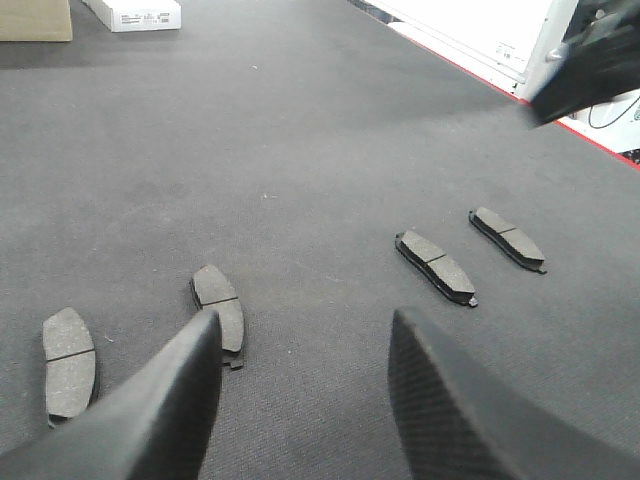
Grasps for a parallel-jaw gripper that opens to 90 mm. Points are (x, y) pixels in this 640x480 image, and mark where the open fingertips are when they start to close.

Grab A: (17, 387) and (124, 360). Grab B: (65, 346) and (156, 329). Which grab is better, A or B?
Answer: A

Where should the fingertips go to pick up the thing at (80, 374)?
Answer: [[30, 373], [111, 354]]

